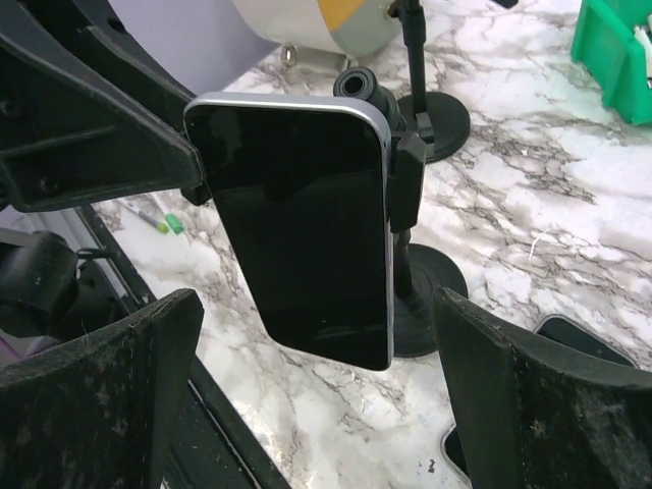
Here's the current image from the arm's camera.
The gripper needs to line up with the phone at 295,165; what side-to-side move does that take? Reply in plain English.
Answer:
Should be 0.5 centimetres left.
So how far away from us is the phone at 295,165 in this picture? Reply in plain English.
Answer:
Around 12.9 centimetres.
